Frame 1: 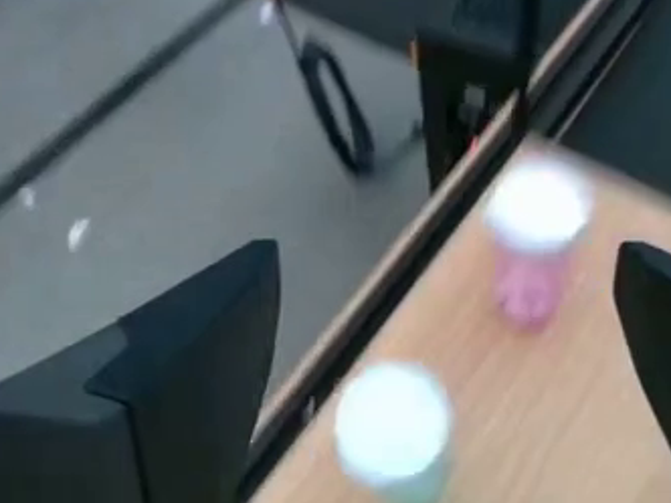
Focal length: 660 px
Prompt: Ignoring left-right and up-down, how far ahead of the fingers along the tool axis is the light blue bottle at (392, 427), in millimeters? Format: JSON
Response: {"result_mm": 20}

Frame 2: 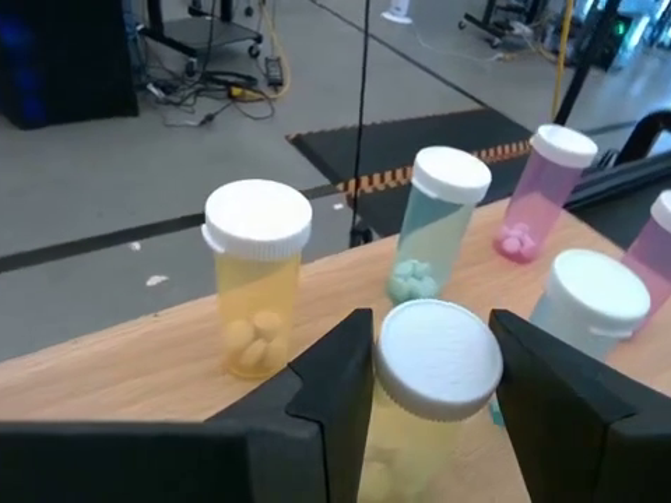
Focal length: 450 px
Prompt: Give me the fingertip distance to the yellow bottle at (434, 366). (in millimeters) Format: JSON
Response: {"result_mm": 22}

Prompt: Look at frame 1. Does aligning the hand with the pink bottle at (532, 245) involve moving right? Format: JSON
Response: {"result": true}

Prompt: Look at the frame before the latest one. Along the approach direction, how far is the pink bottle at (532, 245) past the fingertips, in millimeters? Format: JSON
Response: {"result_mm": 56}

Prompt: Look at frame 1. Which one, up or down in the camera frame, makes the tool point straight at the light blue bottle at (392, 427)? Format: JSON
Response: {"result": "down"}

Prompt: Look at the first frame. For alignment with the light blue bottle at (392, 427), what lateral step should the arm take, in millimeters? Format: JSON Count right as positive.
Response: {"right_mm": -9}

